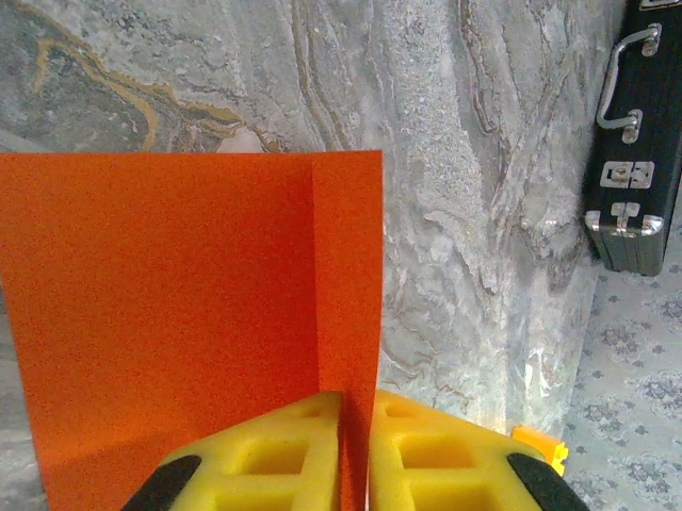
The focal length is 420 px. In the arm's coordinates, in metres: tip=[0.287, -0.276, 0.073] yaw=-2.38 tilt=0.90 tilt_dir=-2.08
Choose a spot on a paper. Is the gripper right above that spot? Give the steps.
Paper: pixel (181, 319)
Spot straight below the gripper: (221, 349)
Error right in the picture ≈ -0.012 m
Error up in the picture ≈ 0.012 m
Picture right, in the arm's axes = (cos(yaw), sin(yaw)) = (cos(-2.38), sin(-2.38)) = (-0.724, -0.690)
Picture up, in the arm's axes = (-sin(yaw), cos(yaw)) = (0.690, -0.724)
Move = error right × picture right + error up × picture up = -0.012 × (-0.724, -0.690) + 0.012 × (0.690, -0.724) = (0.017, 0.000) m
Goal = tip + move = (0.287, -0.276) + (0.017, 0.000) = (0.304, -0.276) m
Length of the move = √(0.017² + 0.000²) = 0.017 m
Lined up (within 0.02 m)? 0.017 < 0.02, so yes
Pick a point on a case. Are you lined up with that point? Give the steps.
Case: pixel (634, 138)
Spot straight below the gripper: (221, 349)
Error right in the picture ≈ 0.434 m
Error up in the picture ≈ 0.078 m
Picture right, in the arm's axes = (cos(yaw), sin(yaw)) = (cos(-2.38), sin(-2.38)) = (-0.724, -0.690)
Picture up, in the arm's axes = (-sin(yaw), cos(yaw)) = (0.690, -0.724)
Move = error right × picture right + error up × picture up = 0.434 × (-0.724, -0.690) + 0.078 × (0.690, -0.724) = (-0.260, -0.356) m
Goal = tip + move = (0.287, -0.276) + (-0.260, -0.356) = (0.027, -0.632) m
Length of the move = √((-0.260)² + (-0.356)²) = 0.441 m
Lined up (within 0.02 m)? 0.441 ≥ 0.02, so no
